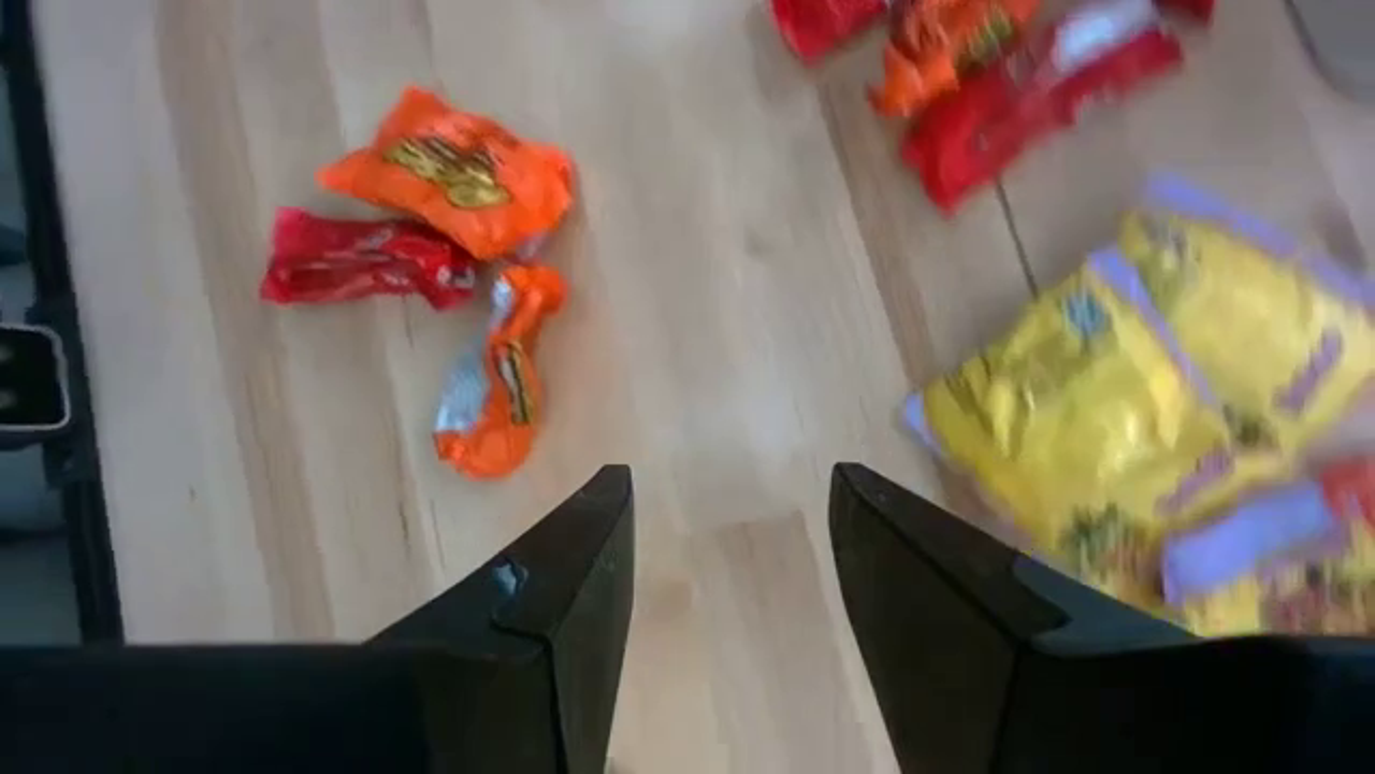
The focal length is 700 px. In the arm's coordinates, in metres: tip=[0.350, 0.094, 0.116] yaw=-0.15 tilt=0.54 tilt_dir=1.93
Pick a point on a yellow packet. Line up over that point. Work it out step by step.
Yellow packet: pixel (1262, 304)
Spot straight below the gripper: (826, 478)
Offset right in the picture ≈ 0.117 m
Offset up in the picture ≈ 0.047 m
Picture right, in the arm's axes = (cos(yaw), sin(yaw)) = (cos(-0.15), sin(-0.15)) = (0.989, -0.149)
Picture up, in the arm's axes = (-sin(yaw), cos(yaw)) = (0.149, 0.989)
Move = offset right × picture right + offset up × picture up = 0.117 × (0.989, -0.149) + 0.047 × (0.149, 0.989) = (0.123, 0.029) m
New position = tip + move = (0.350, 0.094) + (0.123, 0.029) = (0.473, 0.123) m
Length of the move = √(0.123² + 0.029²) = 0.126 m
Lined up before moving (within 0.02 m)? 0.126 ≥ 0.02, so no
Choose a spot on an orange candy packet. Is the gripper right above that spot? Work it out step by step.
Orange candy packet: pixel (445, 168)
Spot straight below the gripper: (826, 478)
Offset right in the picture ≈ -0.123 m
Offset up in the picture ≈ 0.105 m
Picture right, in the arm's axes = (cos(yaw), sin(yaw)) = (cos(-0.15), sin(-0.15)) = (0.989, -0.149)
Picture up, in the arm's axes = (-sin(yaw), cos(yaw)) = (0.149, 0.989)
Move = offset right × picture right + offset up × picture up = -0.123 × (0.989, -0.149) + 0.105 × (0.149, 0.989) = (-0.106, 0.122) m
New position = tip + move = (0.350, 0.094) + (-0.106, 0.122) = (0.244, 0.216) m
Length of the move = √((-0.106)² + 0.122²) = 0.162 m
Lined up (within 0.02 m)? 0.162 ≥ 0.02, so no
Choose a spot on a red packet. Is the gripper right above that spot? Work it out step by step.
Red packet: pixel (340, 259)
Spot straight below the gripper: (826, 478)
Offset right in the picture ≈ -0.166 m
Offset up in the picture ≈ 0.077 m
Picture right, in the arm's axes = (cos(yaw), sin(yaw)) = (cos(-0.15), sin(-0.15)) = (0.989, -0.149)
Picture up, in the arm's axes = (-sin(yaw), cos(yaw)) = (0.149, 0.989)
Move = offset right × picture right + offset up × picture up = -0.166 × (0.989, -0.149) + 0.077 × (0.149, 0.989) = (-0.153, 0.101) m
New position = tip + move = (0.350, 0.094) + (-0.153, 0.101) = (0.197, 0.195) m
Length of the move = √((-0.153)² + 0.101²) = 0.183 m
Lined up (within 0.02 m)? 0.183 ≥ 0.02, so no
